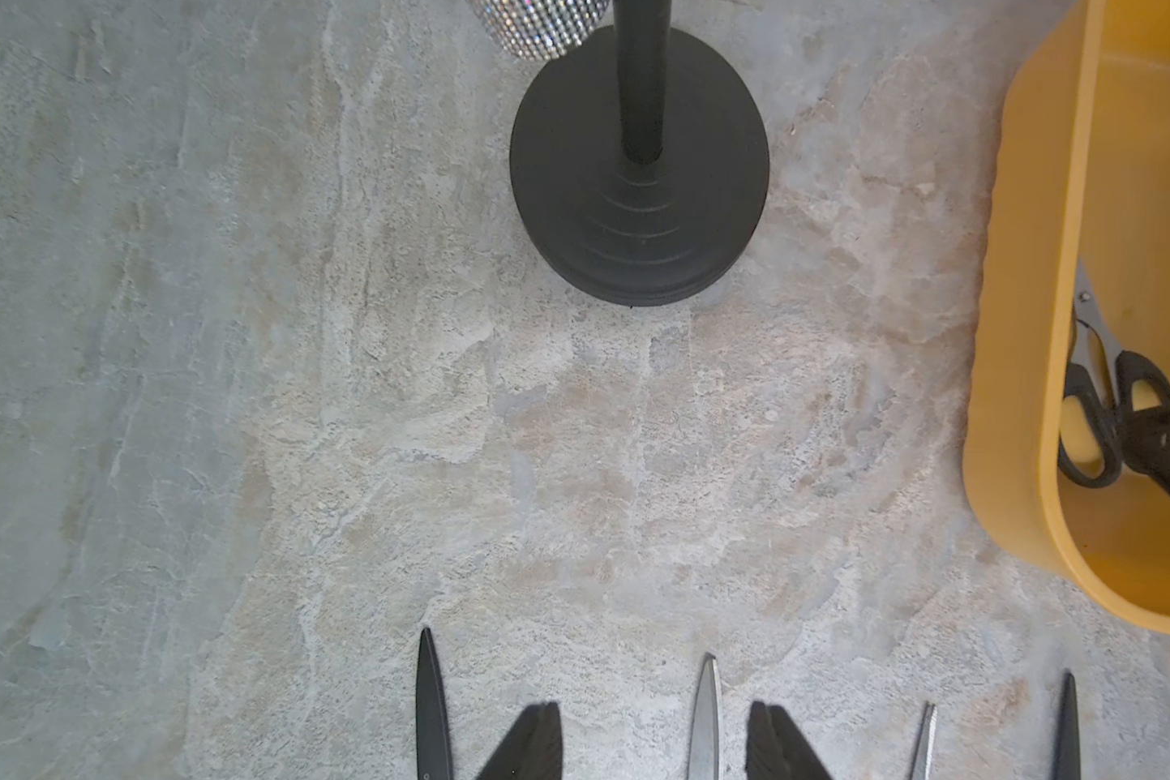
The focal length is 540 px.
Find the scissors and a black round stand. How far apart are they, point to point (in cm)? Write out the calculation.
Scissors: at (1103, 396), depth ≈ 23.8 cm
Black round stand: at (639, 133), depth ≈ 19.7 cm
Offset in the image plane ≈ 22.0 cm
Depth offset = 23.8 - 19.7 = 4.1 cm
Distance = √(offset in the image plane² + depth offset²) = √(22.0² + 4.1²) = 22.4 cm
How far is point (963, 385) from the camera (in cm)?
24.0
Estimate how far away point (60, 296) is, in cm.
22.2
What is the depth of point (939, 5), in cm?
24.5
